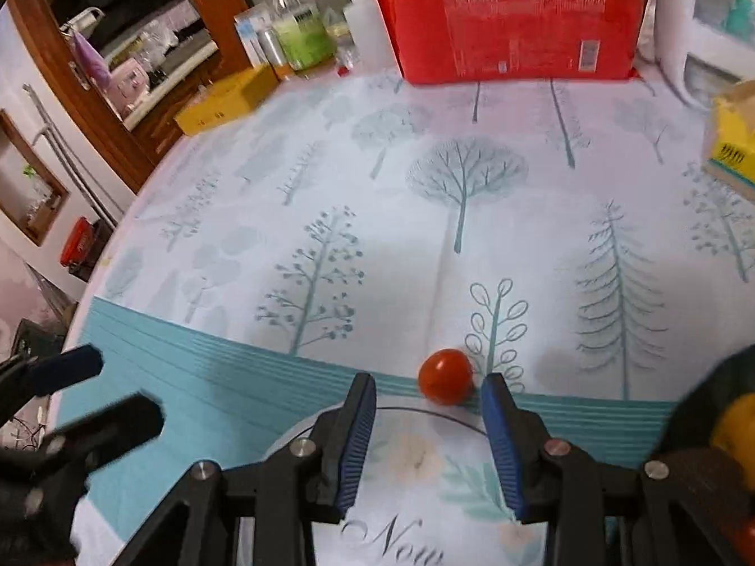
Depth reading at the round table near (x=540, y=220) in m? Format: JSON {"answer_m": 0.228}
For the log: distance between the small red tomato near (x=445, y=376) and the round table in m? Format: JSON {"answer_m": 0.131}
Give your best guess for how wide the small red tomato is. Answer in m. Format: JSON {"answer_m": 0.029}
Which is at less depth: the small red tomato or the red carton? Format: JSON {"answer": "small red tomato"}
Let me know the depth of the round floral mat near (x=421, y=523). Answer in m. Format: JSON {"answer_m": 0.151}
